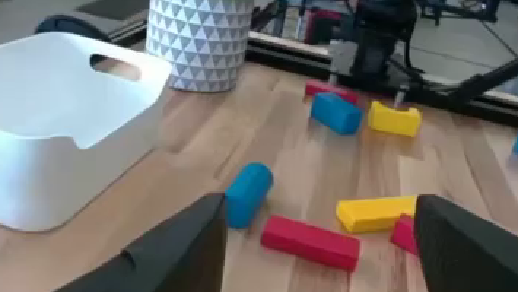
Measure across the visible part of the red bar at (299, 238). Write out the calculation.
Real size ≈ 7.5 cm
Endpoints: (265, 228), (358, 257)
Size in the image = √((358 − 265)² + (257 − 228)²) = 97 px
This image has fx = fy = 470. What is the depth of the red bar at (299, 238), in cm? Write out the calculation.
Distance = focal length × real size / size in the image = 470 × 7.5 / 97 = 36.3 cm
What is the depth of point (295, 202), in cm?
43.5
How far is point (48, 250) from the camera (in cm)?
32.2
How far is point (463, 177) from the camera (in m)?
0.545
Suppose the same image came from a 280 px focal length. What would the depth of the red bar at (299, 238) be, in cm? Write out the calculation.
Distance = focal length × real size / size in the image = 280 × 7.5 / 97 = 21.6 cm
